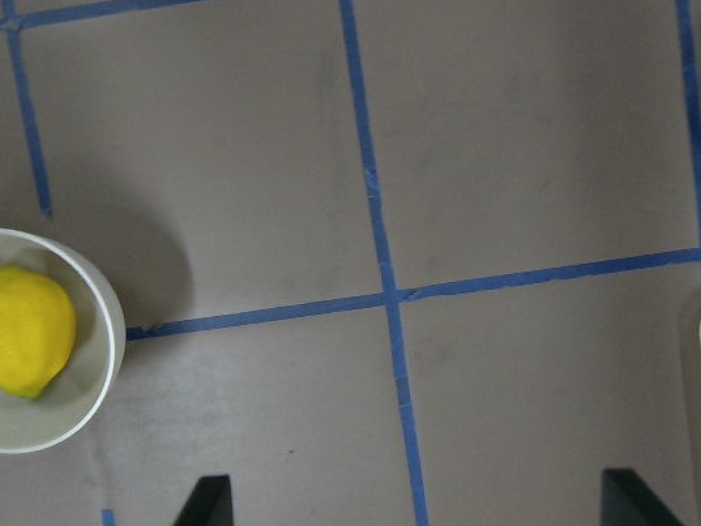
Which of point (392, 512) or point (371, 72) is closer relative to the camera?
point (371, 72)

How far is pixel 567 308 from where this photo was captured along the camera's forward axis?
45.3 centimetres

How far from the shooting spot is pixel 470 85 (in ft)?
1.437

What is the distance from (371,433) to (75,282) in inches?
10.02

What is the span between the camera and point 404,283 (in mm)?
456

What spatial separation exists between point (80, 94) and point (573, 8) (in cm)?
36.2

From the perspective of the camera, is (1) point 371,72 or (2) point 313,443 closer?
(1) point 371,72

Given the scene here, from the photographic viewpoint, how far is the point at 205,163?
0.453 meters

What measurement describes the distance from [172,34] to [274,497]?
35.9cm

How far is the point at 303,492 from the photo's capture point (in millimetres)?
478

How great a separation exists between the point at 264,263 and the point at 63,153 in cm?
16.9

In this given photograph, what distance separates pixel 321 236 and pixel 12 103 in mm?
248

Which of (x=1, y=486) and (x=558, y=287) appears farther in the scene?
(x=1, y=486)

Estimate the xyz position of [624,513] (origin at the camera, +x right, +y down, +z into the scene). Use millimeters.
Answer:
(60, 55, 130)

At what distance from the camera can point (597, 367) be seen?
457 millimetres

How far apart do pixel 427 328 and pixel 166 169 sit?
0.749ft

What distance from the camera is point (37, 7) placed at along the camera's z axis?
446mm

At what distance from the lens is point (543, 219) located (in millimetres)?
447

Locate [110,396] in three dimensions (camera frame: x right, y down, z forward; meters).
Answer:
(-0.187, 0.104, 0.478)

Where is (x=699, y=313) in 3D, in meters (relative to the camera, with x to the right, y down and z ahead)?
(0.262, 0.038, 0.449)

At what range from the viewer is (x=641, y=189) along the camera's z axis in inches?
17.36
